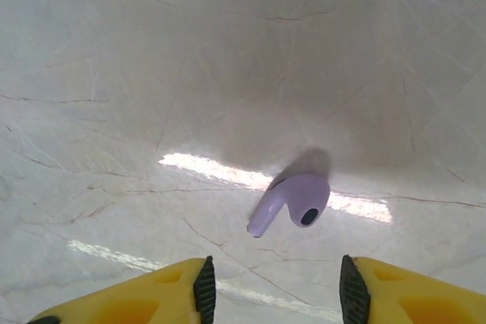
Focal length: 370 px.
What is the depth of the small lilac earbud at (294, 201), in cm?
12.2
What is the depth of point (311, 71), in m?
0.103
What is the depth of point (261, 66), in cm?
10.4
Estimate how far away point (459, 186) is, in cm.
11.1
